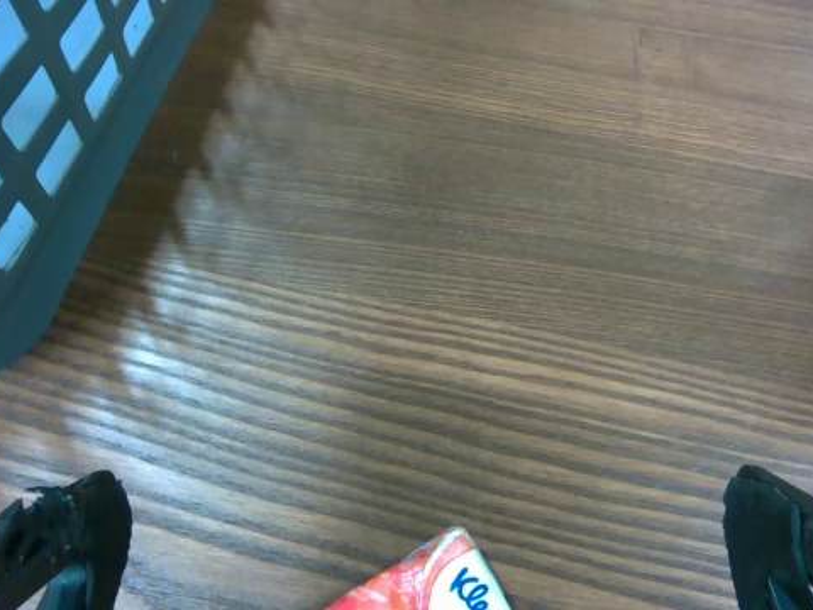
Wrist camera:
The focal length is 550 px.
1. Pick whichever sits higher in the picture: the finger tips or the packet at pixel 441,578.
the finger tips
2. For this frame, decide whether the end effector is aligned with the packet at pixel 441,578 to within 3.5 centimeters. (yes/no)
no
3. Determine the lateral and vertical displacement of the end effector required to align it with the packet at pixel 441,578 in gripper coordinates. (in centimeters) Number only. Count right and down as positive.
0.1, 7.0
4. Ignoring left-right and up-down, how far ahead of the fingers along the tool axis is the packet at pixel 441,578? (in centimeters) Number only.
3.9
